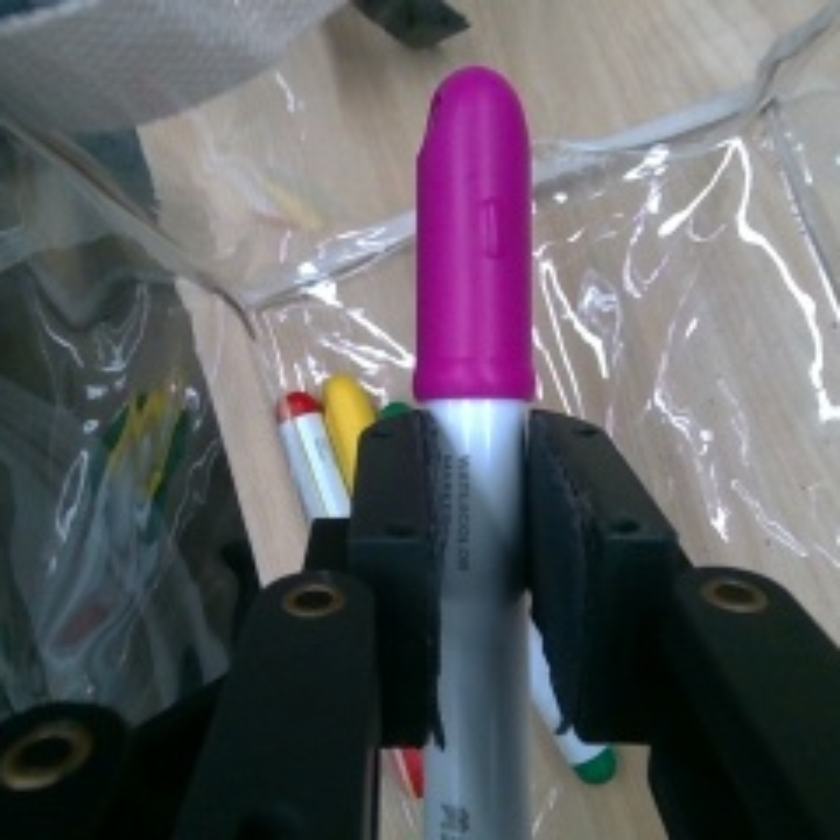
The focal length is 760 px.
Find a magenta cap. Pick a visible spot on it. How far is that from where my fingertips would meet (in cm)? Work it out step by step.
Where the fingertips would meet: pixel (472, 464), depth ≈ 11.2 cm
Magenta cap: pixel (477, 148), depth ≈ 11.8 cm
Ahead = object depth - fingertip depth = 11.8 - 11.2 = 0.6 cm
Right of the fingertips ≈ 0.1 cm
Down from the fingertips ≈ -4.9 cm
Total distance = √(ahead² + right² + down²) = √(0.6² + 0.1² + (-4.9)²) = 4.9 cm
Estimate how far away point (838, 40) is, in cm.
26.5
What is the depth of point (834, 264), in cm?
25.5
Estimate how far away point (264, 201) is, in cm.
28.0
